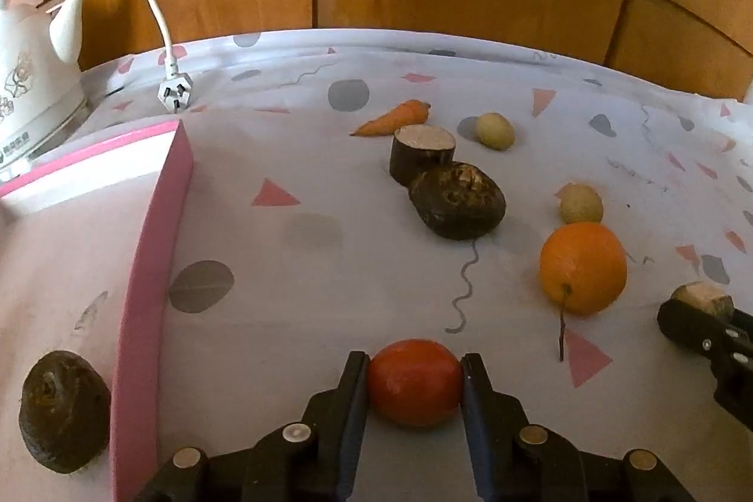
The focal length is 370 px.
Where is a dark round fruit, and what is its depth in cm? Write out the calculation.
Pixel: (461, 203)
Edge pixels: (438, 165), (479, 236)
Span in pixels = sqrt((479 - 438)**2 + (236 - 165)**2) = 82 px
Actual span ~ 4.0 cm
Depth = focal length * actual span / span in pixels = 370 * 4.0 / 82 = 18.0 cm
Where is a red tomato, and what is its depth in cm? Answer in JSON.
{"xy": [414, 379], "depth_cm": 10.2}
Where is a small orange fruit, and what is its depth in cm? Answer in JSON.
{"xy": [581, 260], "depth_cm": 13.5}
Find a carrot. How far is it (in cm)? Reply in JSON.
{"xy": [410, 111], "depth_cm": 23.7}
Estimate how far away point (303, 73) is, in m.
0.293
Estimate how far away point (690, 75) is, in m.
0.405
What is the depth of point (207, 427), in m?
0.098
